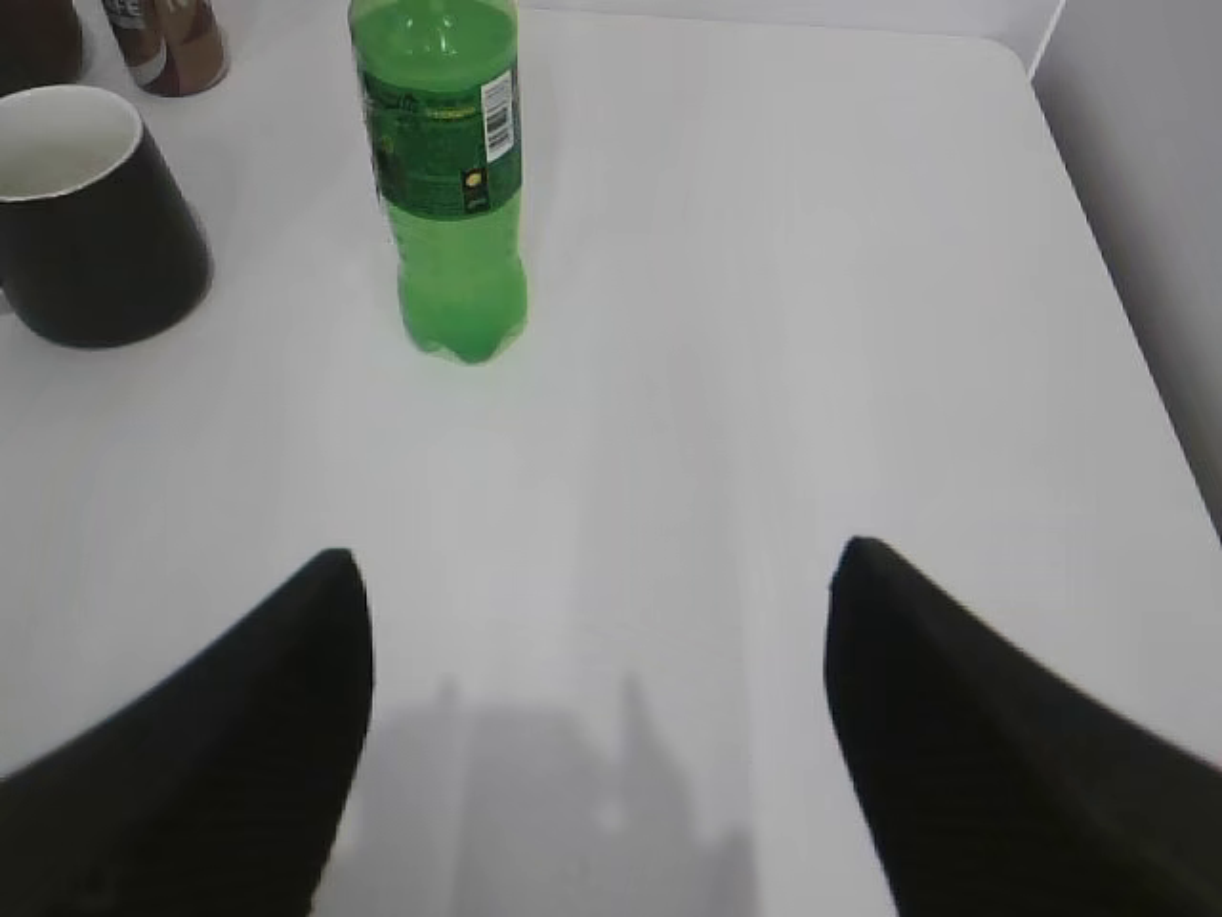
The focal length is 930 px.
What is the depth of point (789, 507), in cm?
39.9
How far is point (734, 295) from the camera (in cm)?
47.1
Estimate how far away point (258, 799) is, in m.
0.085
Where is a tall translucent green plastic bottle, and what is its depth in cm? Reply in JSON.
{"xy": [434, 58], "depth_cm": 32.0}
